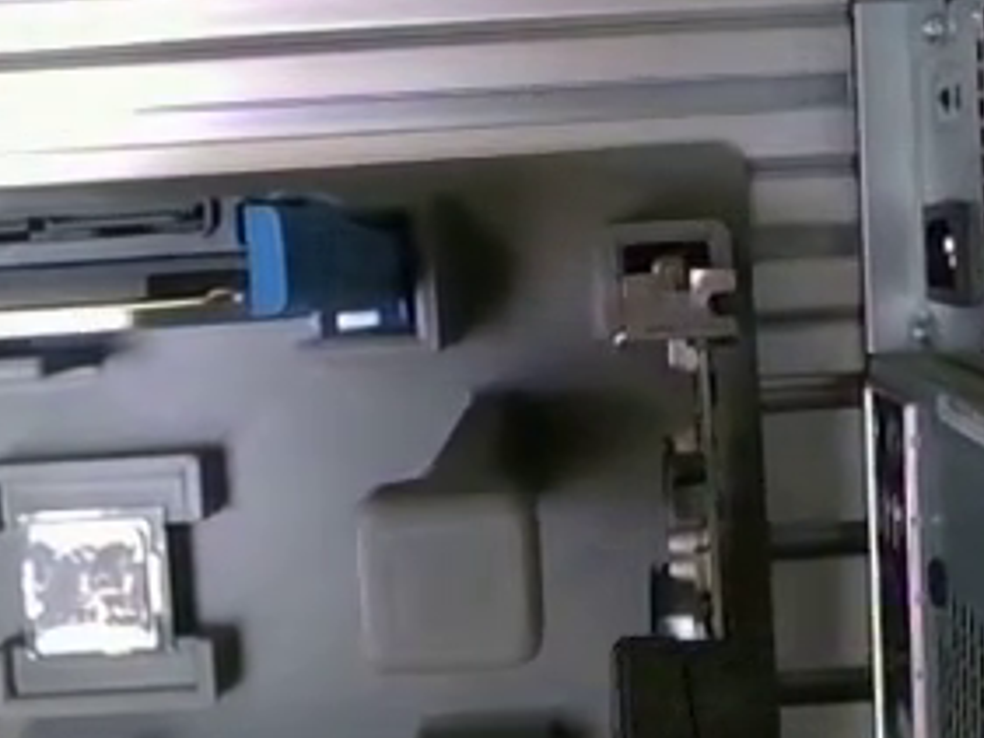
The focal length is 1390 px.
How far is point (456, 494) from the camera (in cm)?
22.3
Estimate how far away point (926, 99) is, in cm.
34.2
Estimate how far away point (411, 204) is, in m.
0.322
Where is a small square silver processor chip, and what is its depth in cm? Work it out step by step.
Position in the image: (96, 571)
Opposite edges: (22, 584), (166, 584)
Size in pixels = 166 - 22 = 144 px
Real size: about 3.6 cm
Distance from the camera = focal length * real size / size in pixels = 1390 * 3.6 / 144 = 34.8 cm
